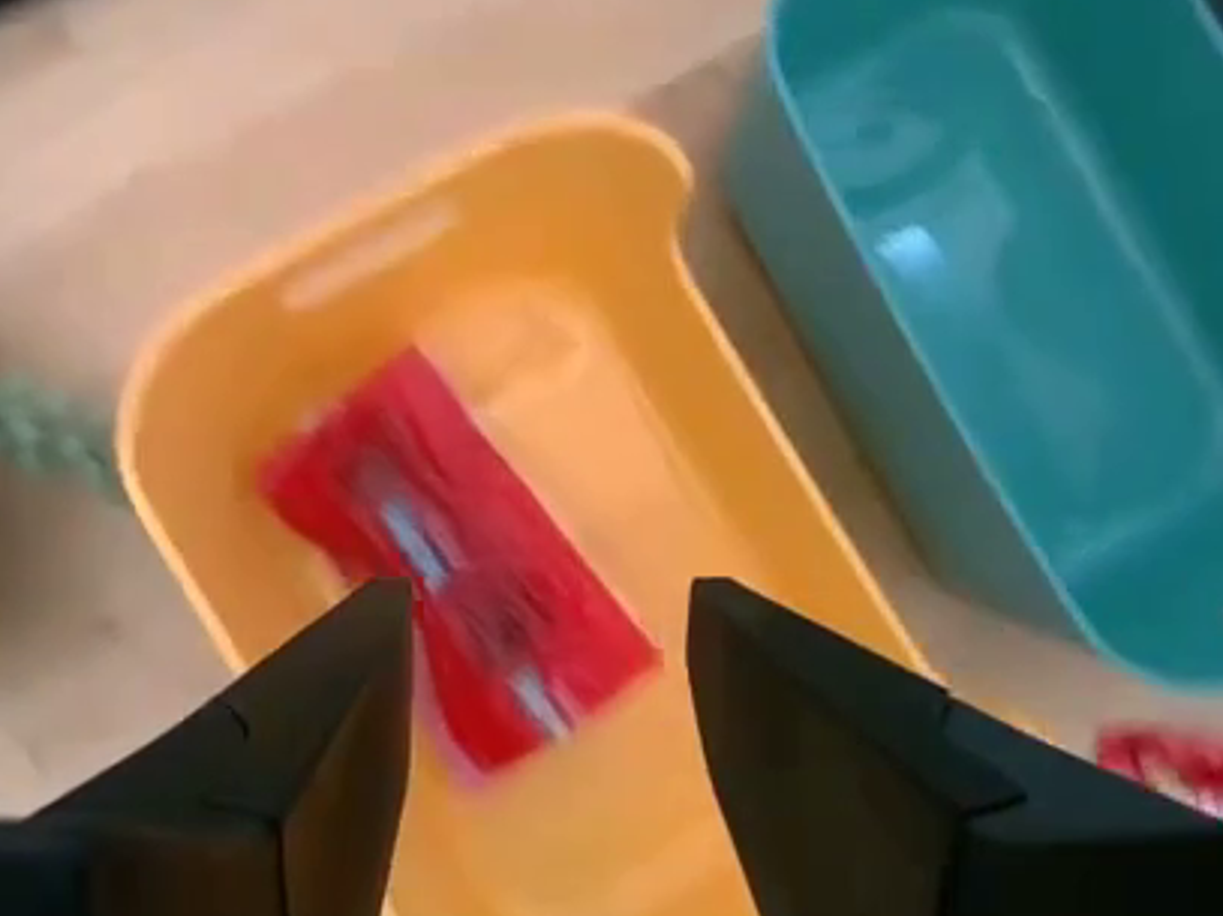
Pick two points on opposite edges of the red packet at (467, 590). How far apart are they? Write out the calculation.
Real size ≈ 10.8 cm
Endpoints: (328, 413), (575, 727)
Apparent size = √((575 - 328)² + (727 - 413)²) = 400 px
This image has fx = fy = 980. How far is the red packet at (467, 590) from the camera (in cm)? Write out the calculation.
Depth = focal length × real size / apparent size = 980 × 10.8 / 400 = 26.5 cm
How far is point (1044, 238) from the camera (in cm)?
30.5
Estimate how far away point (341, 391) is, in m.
0.272
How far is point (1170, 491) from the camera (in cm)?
30.0
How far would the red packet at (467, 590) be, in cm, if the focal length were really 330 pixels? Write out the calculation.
Depth = focal length × real size / apparent size = 330 × 10.8 / 400 = 8.9 cm
